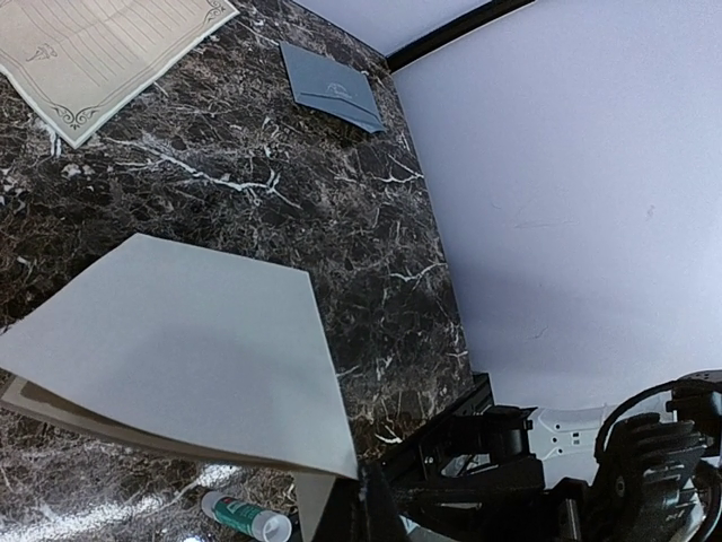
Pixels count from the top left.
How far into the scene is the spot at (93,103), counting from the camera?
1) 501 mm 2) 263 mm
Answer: 2)
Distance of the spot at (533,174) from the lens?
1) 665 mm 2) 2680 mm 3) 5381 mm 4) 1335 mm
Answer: 1)
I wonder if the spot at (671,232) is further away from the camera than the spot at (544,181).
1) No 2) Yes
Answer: 1)
